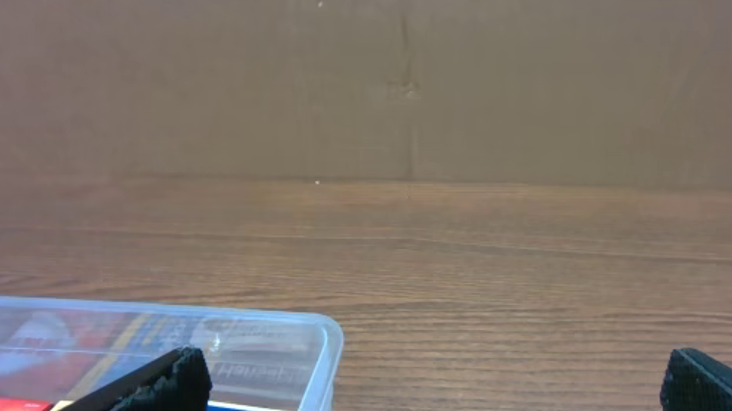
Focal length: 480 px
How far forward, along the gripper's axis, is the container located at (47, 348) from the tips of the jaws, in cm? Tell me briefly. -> 13.7 cm from the fingertips.
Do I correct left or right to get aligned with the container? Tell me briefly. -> Left, as far as I can tell.
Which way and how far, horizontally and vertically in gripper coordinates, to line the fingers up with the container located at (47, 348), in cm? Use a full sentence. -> It's 21.9 cm left and 11.9 cm down in the gripper's frame.
